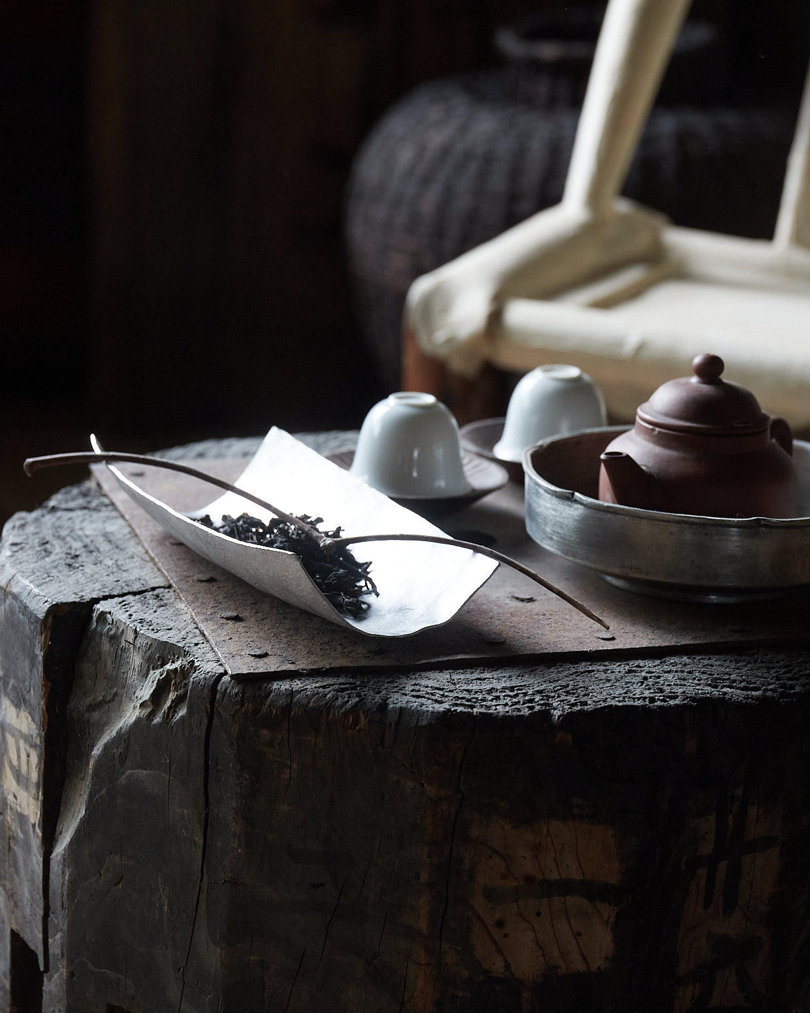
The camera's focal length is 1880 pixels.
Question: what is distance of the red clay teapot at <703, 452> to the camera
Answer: The camera is 909mm from the red clay teapot at <703, 452>.

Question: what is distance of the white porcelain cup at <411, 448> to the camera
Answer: The camera is 1013mm from the white porcelain cup at <411, 448>.

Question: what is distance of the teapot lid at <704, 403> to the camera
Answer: The camera is 914mm from the teapot lid at <704, 403>.

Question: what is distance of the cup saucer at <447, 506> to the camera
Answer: The camera is 1023mm from the cup saucer at <447, 506>.

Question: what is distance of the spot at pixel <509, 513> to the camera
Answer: The camera is 1056mm from the spot at pixel <509, 513>.

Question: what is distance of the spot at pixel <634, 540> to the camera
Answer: The camera is 894mm from the spot at pixel <634, 540>.

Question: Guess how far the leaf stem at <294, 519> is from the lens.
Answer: It's about 906mm away.

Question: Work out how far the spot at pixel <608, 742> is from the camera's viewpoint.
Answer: Roughly 829mm from the viewpoint.

